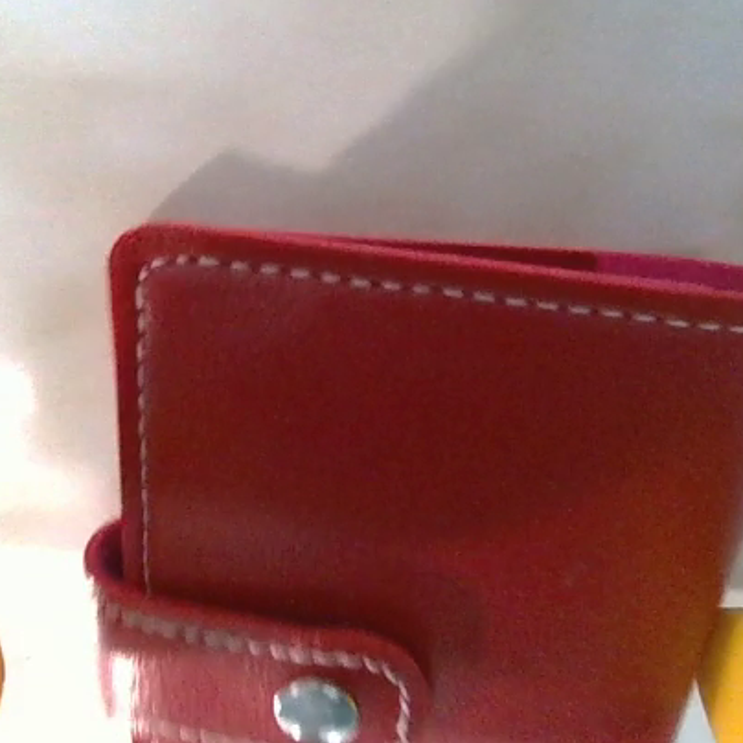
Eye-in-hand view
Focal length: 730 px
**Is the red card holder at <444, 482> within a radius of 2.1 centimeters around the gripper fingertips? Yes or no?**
no

